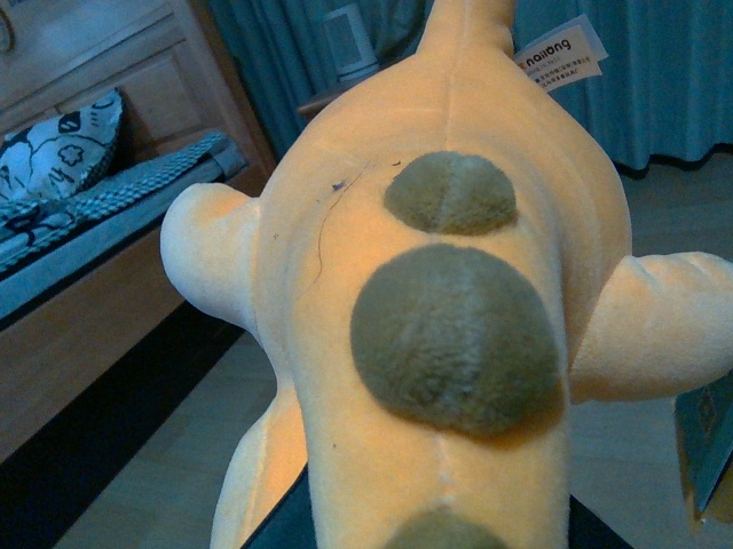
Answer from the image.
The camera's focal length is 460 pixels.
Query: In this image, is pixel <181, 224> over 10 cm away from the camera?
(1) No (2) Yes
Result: 2
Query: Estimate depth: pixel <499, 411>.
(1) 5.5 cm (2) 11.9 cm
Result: 1
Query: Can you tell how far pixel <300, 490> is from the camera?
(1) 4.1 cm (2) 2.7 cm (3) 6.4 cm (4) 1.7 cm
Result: 3
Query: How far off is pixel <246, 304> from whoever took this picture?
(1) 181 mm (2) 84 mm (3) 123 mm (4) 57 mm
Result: 3
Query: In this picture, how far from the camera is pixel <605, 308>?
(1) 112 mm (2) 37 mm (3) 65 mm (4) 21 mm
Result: 1
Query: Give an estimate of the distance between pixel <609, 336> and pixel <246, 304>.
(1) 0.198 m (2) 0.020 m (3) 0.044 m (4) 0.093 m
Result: 4
